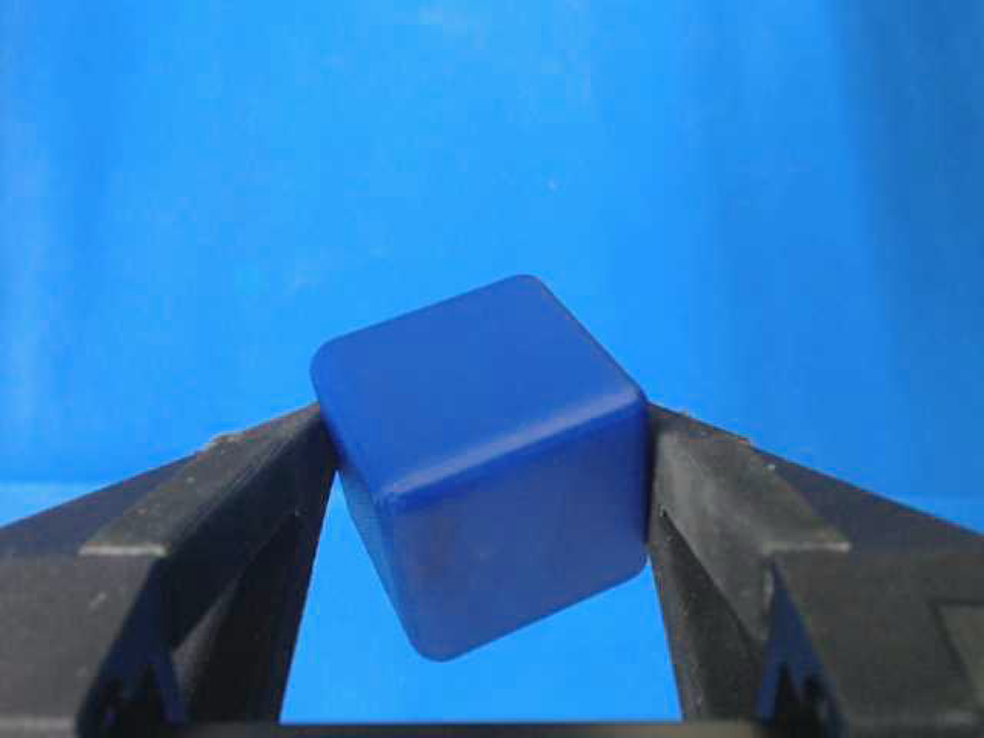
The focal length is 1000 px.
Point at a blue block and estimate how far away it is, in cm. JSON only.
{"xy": [485, 463], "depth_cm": 12.6}
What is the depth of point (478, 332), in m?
0.15
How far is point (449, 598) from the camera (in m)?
0.14
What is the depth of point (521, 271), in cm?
42.7
